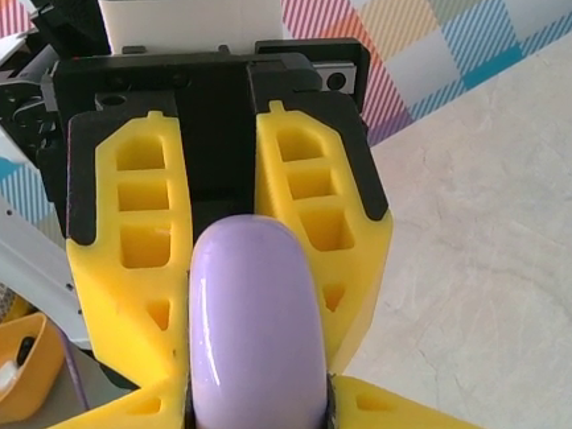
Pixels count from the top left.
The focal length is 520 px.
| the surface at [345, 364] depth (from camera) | 105 mm |
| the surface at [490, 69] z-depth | 774 mm |
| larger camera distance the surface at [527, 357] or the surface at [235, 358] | the surface at [527, 357] |
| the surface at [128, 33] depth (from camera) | 144 mm |
